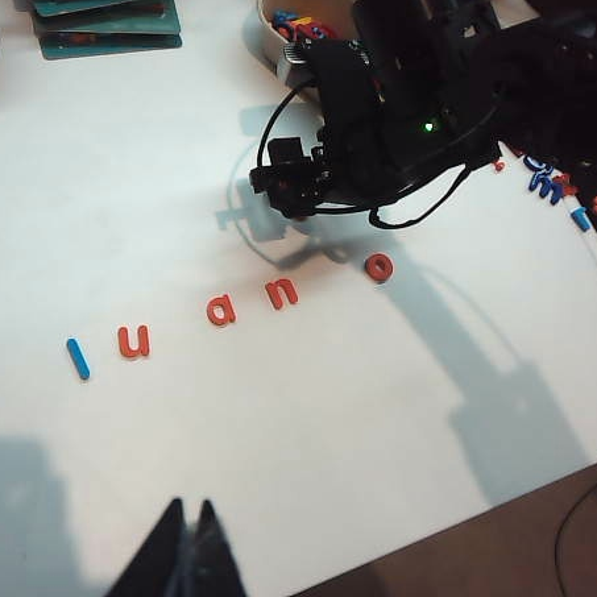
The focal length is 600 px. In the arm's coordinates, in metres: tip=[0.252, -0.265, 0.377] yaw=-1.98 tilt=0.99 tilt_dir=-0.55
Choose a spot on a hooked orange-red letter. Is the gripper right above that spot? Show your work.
Hooked orange-red letter: at (127, 352)
Where the gripper would land: (115, 571)
Gap right in the image ≈ -0.010 m, ignoring height (the point only appears right of the landing spot because of the viewpoint)
Gap up in the image ≈ 0.146 m
Image right, in the arm's axes = (cos(yaw), sin(yaw)) = (cos(-1.98), sin(-1.98)) = (-0.398, -0.917)
Image up, in the arm's axes = (-sin(yaw), cos(yaw)) = (0.917, -0.398)
Move = gap right × image right + gap up × image up = -0.010 × (-0.398, -0.917) + 0.146 × (0.917, -0.398) = (0.138, -0.049) m
Goal = tip + move = (0.252, -0.265) + (0.138, -0.049) = (0.390, -0.314) m
Length of the move = √(0.138² + (-0.049)²) = 0.146 m
Lined up (within 0.02 m)? 0.146 ≥ 0.02, so no
